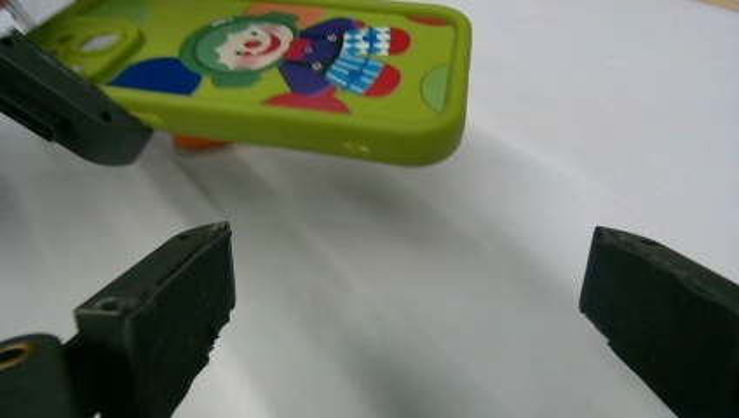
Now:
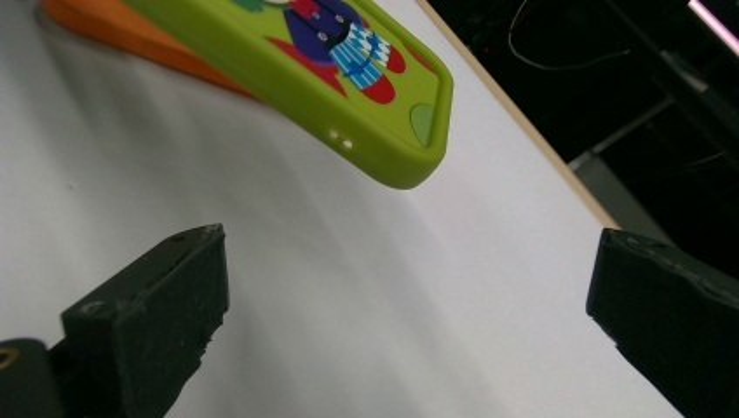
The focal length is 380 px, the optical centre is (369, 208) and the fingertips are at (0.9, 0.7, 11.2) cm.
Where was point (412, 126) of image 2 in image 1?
[424, 98]
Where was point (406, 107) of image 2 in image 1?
[416, 81]
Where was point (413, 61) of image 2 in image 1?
[420, 27]
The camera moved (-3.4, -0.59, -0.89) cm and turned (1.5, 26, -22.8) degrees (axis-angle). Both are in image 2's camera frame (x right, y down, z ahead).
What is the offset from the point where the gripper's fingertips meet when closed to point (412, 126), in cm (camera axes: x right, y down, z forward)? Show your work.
Match in image 1: (424, 98)
Lens distortion: small
Without the rotation = (424, 98) rotated by (-1.5, -26, 22.8) degrees = (290, 103)
Disparity in x = 290 - 412 = -122 px
Pixels from centre = 290 - 369 = -79 px
Depth = (focal length * move right - pixels from centre * move ahead) / disparity = (380 * (-3.4) - (-79) * (-0.89)) / (-122) = (-1292 - 70.31) / (-122) = -1362.31 / (-122) = 11.2 cm
Right of the camera = (x - centre x) * depth / focal length = (412 - 369) * 11.2 / 380 = 1.3 cm
Down from the camera = (y - centre y) * depth / focal length = (126 - 208) * 11.2 / 380 = -2.4 cm
Offset = (right, down, depth) - fingertips = (1.3, -2.4, 11.2) - (0.9, 0.7, 11.2) = (0.4, -3.1, 0.0) cm
If I closed now, would that point be between the fingertips? no
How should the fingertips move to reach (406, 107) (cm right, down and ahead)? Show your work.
Match in image 1: (416, 81)
Lens distortion: small
Without the rotation = (416, 81) rotated by (-1.5, -26, 22.8) degrees = (290, 83)
Disparity in x = 290 - 406 = -116 px
Pixels from centre = 290 - 369 = -79 px
Depth = (focal length * move right - pixels from centre * move ahead) / disparity = (380 * (-3.4) - (-79) * (-0.89)) / (-116) = (-1292 - 70.31) / (-116) = -1362.31 / (-116) = 11.7 cm
Right of the camera = (x - centre x) * depth / focal length = (406 - 369) * 11.7 / 380 = 1.1 cm
Down from the camera = (y - centre y) * depth / focal length = (107 - 208) * 11.7 / 380 = -3.1 cm
Offset = (right, down, depth) - fingertips = (1.1, -3.1, 11.7) - (0.9, 0.7, 11.2) = (0.2, -3.8, 0.5) cm
If I closed now, would that point be between the fingertips? no
